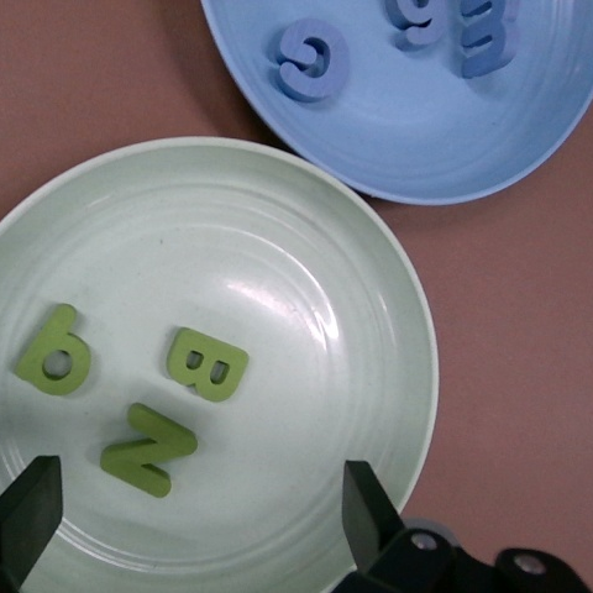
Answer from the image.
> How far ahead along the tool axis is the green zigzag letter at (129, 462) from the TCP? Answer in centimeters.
2.6 cm.
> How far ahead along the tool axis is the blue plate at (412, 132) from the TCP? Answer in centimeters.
6.6 cm.
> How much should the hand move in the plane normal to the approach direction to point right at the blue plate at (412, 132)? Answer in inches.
Right by 3.6 in, up by 5.3 in.
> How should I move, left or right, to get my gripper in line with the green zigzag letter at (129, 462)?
Left.
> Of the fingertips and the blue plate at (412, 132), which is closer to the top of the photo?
The blue plate at (412, 132).
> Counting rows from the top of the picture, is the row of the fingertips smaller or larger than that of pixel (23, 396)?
Larger.
